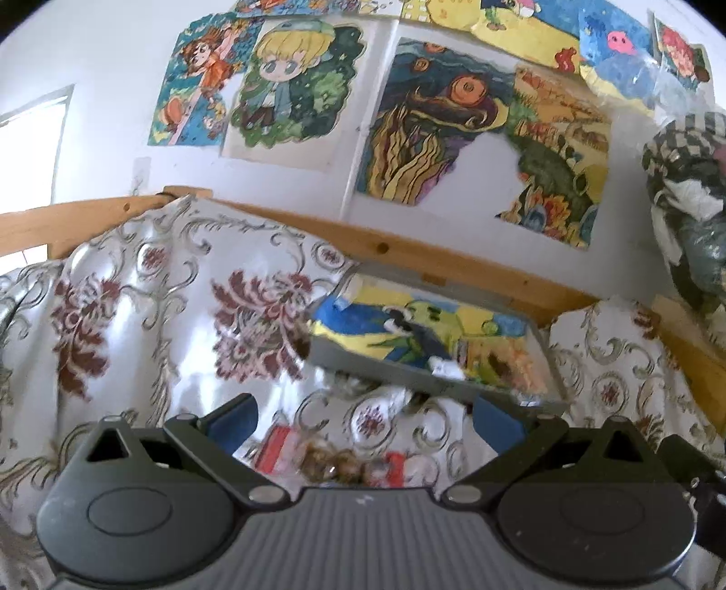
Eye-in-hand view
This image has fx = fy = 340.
Query: Depth reading at the grey shallow box near <422, 372>?
A. 69.4 centimetres B. 38.2 centimetres
Result: B. 38.2 centimetres
Query: Depth reading at the snack packet near <336, 461>?
A. 6.6 centimetres B. 3.1 centimetres C. 30.0 centimetres D. 14.1 centimetres
Result: C. 30.0 centimetres
Query: Depth reading at the floral cloth near <150, 327>?
A. 16.7 centimetres B. 32.5 centimetres
Result: B. 32.5 centimetres
Query: Depth reading at pixel <241, 388>?
A. 33.7 centimetres B. 115.4 centimetres C. 62.4 centimetres
Result: A. 33.7 centimetres
Query: Depth reading at pixel <202, 47>?
A. 55.3 centimetres B. 587.6 centimetres C. 121.6 centimetres D. 267.3 centimetres
Result: A. 55.3 centimetres
Query: Depth reading at pixel <237, 392>?
A. 33.2 centimetres B. 62.0 centimetres
Result: A. 33.2 centimetres
Query: Pixel <440, 356> — depth?
A. 76.6 centimetres B. 137.6 centimetres C. 42.6 centimetres D. 23.7 centimetres
Result: C. 42.6 centimetres
